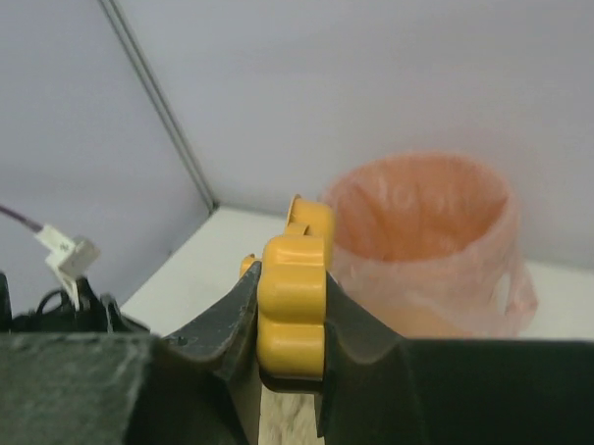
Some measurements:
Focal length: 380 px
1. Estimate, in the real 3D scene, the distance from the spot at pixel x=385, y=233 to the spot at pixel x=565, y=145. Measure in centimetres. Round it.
about 28 cm
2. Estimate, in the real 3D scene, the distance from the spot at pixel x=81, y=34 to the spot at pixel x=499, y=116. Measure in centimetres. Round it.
about 80 cm
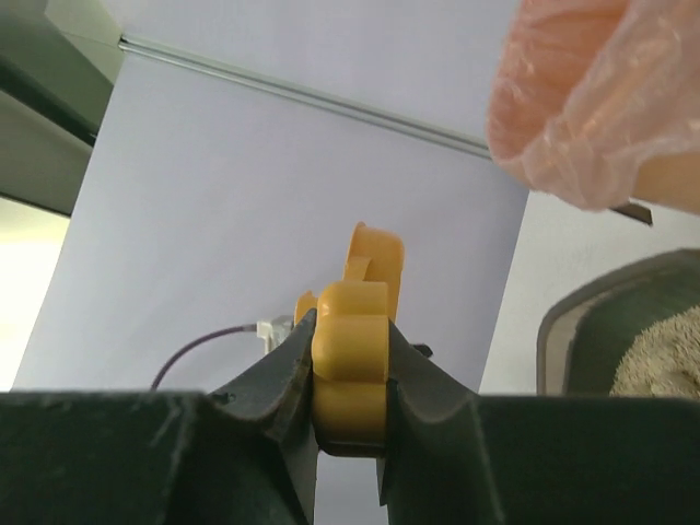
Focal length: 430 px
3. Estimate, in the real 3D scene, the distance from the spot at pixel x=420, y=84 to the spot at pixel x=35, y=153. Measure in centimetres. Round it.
about 219 cm
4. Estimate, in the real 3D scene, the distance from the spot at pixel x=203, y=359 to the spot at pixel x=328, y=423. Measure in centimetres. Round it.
about 87 cm
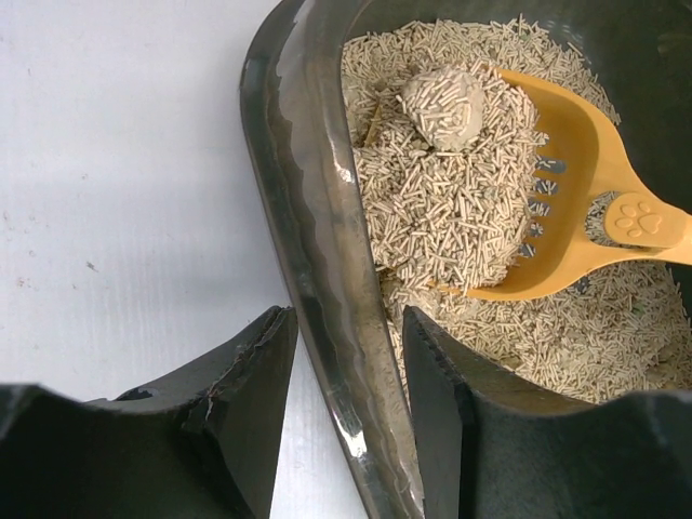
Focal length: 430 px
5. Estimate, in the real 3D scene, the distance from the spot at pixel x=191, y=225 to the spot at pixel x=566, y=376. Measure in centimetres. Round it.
about 23 cm
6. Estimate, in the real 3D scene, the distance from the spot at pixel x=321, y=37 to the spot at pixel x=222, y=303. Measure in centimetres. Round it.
about 15 cm
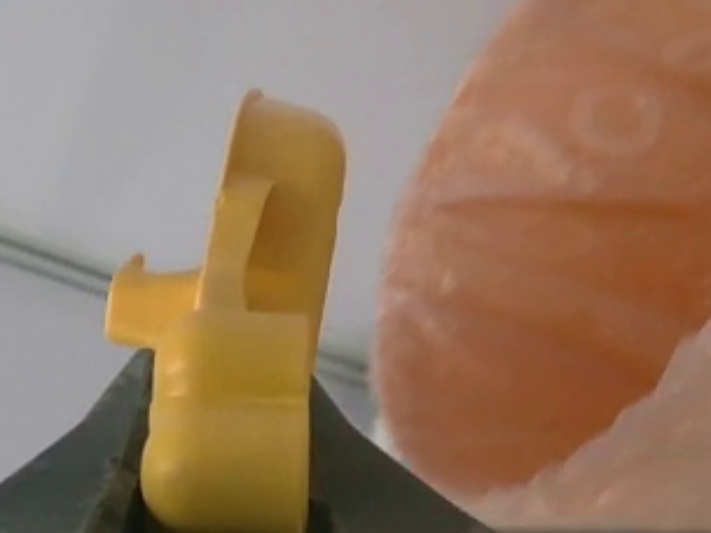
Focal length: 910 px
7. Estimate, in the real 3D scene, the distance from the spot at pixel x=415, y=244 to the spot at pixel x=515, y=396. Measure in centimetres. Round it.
about 8 cm
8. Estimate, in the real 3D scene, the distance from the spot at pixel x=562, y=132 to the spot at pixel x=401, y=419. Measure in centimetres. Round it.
about 15 cm
